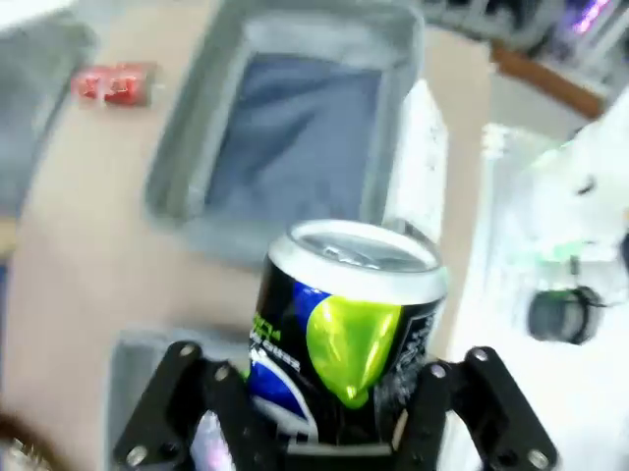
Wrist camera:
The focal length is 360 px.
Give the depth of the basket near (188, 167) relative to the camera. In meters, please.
0.35
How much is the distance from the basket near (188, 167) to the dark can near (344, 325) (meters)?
0.32
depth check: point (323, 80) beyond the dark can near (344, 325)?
yes
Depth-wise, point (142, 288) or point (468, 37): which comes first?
point (142, 288)
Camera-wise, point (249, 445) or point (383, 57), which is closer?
point (249, 445)
